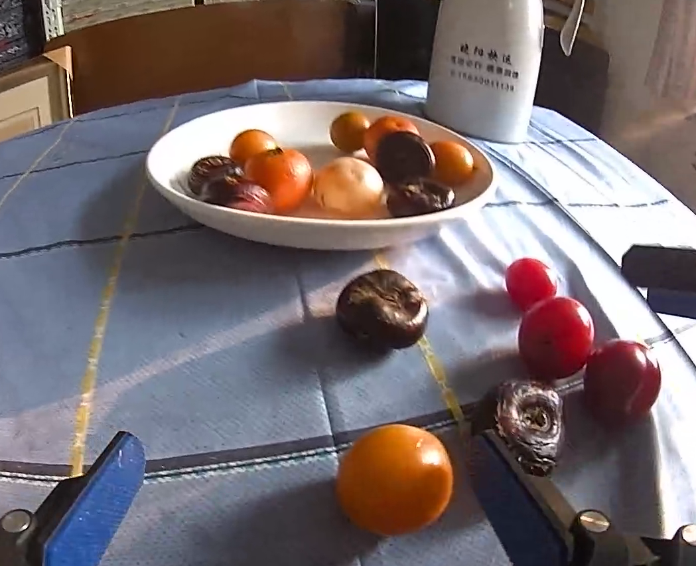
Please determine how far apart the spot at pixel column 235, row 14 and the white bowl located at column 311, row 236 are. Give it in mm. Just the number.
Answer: 1076
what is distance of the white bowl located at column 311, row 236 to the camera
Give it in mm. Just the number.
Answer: 205
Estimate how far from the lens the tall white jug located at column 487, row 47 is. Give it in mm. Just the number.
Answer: 398
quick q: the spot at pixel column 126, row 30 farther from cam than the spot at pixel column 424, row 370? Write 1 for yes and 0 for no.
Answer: 1
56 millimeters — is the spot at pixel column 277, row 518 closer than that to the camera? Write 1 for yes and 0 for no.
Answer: 0
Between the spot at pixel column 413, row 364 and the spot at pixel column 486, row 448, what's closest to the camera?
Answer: spot at pixel column 486, row 448
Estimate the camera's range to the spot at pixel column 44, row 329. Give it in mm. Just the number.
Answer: 176
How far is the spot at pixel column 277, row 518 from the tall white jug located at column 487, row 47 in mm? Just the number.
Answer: 488
